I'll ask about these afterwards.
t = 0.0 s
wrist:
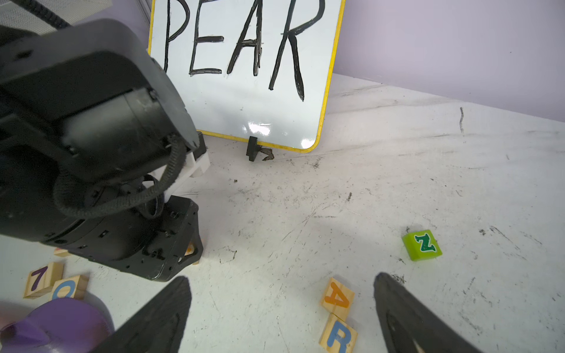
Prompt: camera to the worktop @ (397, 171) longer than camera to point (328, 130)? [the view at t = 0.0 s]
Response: Nope.

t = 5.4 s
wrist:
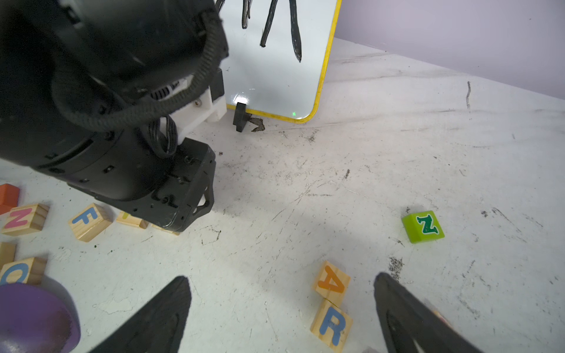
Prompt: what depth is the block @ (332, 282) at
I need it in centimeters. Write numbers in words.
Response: Twenty centimetres.

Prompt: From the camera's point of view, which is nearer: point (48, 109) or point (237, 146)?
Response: Point (48, 109).

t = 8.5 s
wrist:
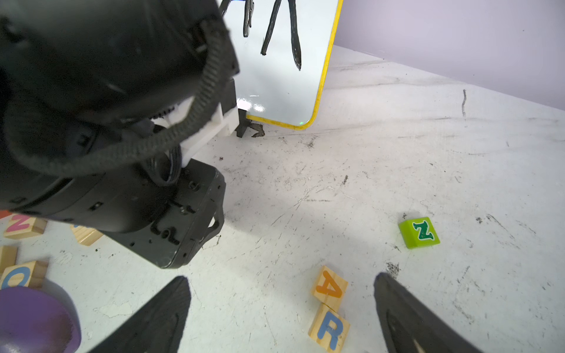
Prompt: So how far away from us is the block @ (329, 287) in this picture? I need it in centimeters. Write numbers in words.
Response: Twenty-one centimetres.

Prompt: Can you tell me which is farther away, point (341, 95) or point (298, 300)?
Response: Point (341, 95).

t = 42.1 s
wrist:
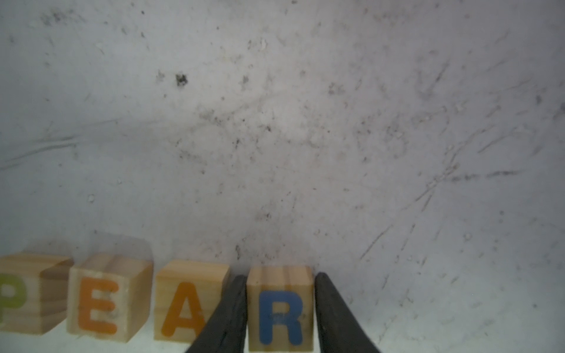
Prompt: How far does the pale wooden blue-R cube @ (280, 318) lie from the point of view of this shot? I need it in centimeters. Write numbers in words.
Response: Eight centimetres.

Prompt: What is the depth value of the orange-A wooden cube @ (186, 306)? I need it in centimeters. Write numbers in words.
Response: Nine centimetres.

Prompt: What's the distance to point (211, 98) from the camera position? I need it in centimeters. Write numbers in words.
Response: Ten centimetres.

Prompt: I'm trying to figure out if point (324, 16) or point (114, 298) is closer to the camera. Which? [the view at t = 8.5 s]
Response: Point (114, 298).

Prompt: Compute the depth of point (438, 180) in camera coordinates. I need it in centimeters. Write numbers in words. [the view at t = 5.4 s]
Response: Twenty-seven centimetres.

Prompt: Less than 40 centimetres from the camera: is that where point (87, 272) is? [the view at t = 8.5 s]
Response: Yep.

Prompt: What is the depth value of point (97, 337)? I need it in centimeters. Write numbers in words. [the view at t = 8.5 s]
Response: Twenty centimetres.

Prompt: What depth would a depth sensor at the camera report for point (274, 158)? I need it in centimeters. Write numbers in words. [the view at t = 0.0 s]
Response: Thirty-five centimetres.

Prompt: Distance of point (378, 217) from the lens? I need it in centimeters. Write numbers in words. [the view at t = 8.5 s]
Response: Twenty-six centimetres.

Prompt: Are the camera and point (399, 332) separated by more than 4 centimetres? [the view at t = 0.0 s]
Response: Yep.

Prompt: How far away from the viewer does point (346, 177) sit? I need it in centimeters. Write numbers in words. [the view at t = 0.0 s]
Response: Thirty-two centimetres.

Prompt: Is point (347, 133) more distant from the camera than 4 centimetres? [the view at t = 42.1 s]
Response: Yep.

